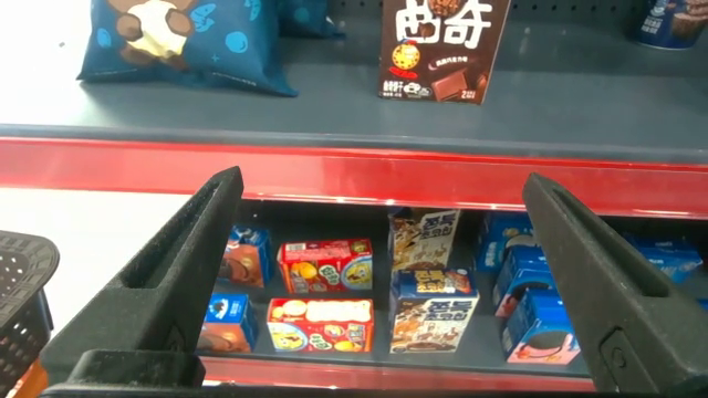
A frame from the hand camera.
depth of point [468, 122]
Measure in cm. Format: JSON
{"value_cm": 29.3}

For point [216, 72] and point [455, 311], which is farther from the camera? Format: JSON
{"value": "point [455, 311]"}

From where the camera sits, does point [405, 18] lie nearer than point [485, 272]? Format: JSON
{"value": true}

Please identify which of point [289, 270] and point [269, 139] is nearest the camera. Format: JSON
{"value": "point [269, 139]"}

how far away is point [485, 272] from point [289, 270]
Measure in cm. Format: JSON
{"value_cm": 36.3}

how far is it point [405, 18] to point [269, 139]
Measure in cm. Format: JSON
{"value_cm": 13.8}

